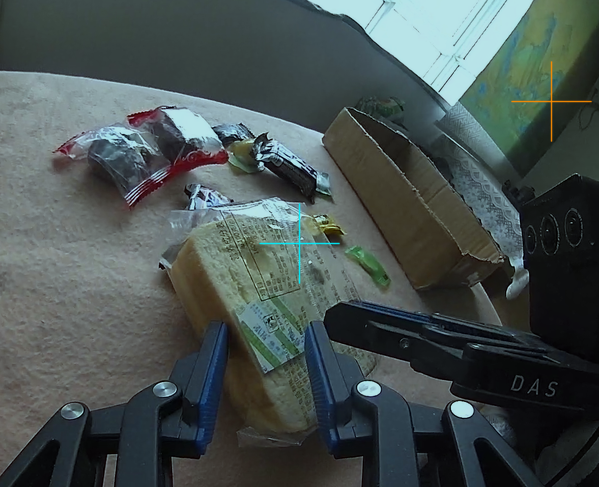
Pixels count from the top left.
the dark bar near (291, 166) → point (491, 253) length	0.297m
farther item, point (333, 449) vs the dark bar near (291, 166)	The dark bar near (291, 166)
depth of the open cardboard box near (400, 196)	0.310m
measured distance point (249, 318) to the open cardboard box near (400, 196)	0.240m
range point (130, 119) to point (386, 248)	0.273m
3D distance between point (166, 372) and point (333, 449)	0.094m
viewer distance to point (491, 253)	0.372m
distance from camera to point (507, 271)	1.158m
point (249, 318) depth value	0.120m
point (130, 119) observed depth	0.207m
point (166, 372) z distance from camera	0.128m
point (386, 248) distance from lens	0.324m
